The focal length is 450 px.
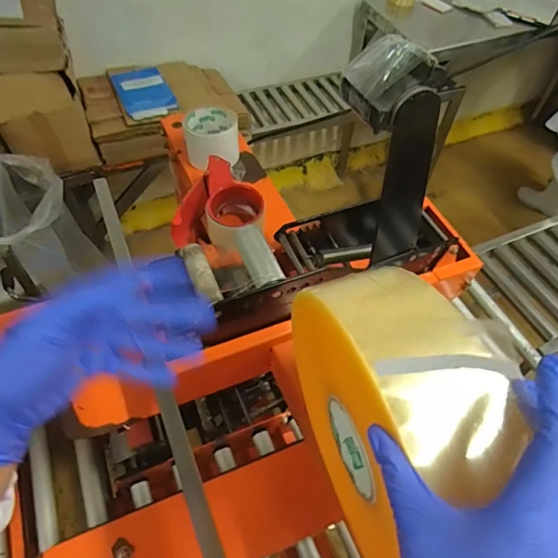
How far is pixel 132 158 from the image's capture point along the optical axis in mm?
1588

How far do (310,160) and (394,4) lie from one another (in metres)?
0.810

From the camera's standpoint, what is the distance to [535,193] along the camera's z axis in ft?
7.509

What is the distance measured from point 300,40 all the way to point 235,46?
0.294 m

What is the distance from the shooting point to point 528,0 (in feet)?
6.150

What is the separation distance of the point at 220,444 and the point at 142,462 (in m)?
0.137

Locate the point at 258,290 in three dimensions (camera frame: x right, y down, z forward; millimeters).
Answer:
(-23, 13, 506)

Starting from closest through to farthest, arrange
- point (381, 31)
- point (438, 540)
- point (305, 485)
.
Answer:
point (438, 540), point (305, 485), point (381, 31)

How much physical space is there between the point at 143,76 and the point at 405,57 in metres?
1.480

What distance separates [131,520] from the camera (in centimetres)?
65.2

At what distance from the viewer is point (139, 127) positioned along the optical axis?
151.0 centimetres

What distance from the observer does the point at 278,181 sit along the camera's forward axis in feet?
7.903

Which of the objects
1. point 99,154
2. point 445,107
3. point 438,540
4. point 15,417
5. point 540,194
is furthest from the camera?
point 540,194

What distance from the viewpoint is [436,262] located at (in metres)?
0.620

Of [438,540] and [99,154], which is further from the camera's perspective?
[99,154]

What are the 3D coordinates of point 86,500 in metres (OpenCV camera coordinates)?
(-0.338, 0.389, 0.788)

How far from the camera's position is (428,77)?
0.368m

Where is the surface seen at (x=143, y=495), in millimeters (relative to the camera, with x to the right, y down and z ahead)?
(-229, 366, 759)

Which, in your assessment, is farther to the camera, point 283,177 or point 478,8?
point 283,177

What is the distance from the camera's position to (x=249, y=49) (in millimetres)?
2031

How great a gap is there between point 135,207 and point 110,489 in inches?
66.47

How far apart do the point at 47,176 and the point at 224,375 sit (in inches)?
38.36

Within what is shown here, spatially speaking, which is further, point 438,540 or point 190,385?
point 190,385
